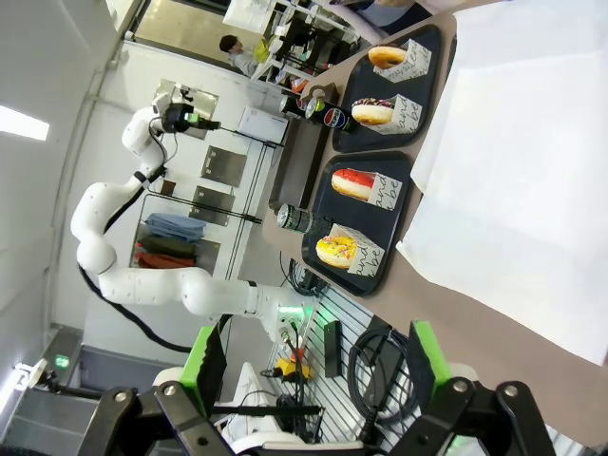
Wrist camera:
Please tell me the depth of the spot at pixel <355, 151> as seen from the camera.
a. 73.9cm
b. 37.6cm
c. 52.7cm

a

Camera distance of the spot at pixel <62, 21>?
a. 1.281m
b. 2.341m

b

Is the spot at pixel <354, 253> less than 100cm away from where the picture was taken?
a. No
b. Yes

b

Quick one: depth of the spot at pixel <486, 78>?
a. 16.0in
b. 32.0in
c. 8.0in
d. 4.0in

a

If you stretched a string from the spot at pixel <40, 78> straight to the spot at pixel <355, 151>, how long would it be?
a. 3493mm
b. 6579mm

a

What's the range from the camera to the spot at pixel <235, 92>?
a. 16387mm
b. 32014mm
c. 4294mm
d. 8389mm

c

